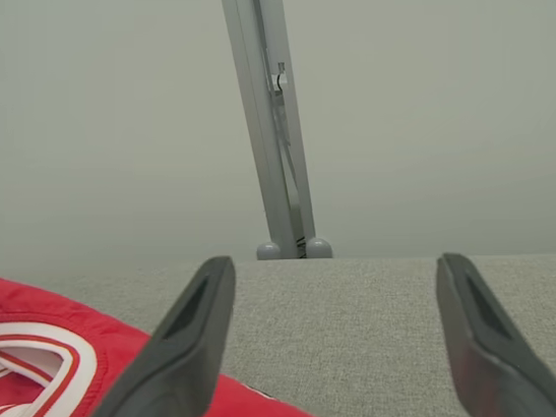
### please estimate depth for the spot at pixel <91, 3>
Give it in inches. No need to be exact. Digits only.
27

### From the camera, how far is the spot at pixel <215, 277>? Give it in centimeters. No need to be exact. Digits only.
10

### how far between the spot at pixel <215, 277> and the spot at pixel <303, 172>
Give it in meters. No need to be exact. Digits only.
0.63

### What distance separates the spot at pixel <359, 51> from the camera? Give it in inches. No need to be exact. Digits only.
25

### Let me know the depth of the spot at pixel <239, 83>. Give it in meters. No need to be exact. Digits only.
0.68

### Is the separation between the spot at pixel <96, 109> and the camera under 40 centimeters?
No

